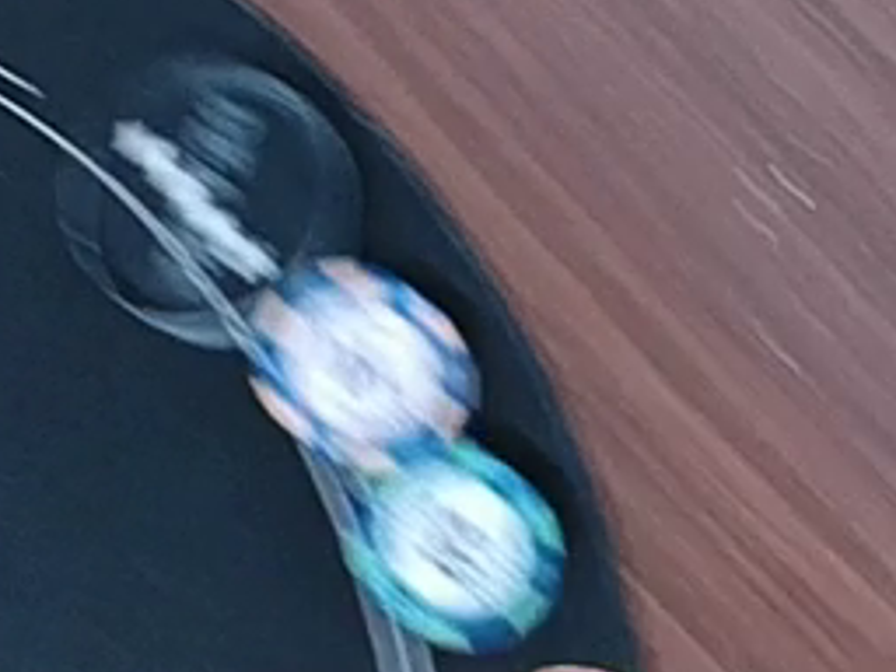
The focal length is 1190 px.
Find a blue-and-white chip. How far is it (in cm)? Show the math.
Location: (456, 551)
Opposite edges: (390, 479), (536, 625)
Apparent span = √((536 − 390)² + (625 − 479)²) = 206 px
Actual span ≈ 4.3 cm
Depth = focal length × actual span / apparent span = 1190 × 4.3 / 206 = 24.8 cm
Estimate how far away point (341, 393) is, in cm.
24.4
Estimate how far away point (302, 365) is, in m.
0.244
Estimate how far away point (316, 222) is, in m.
0.254
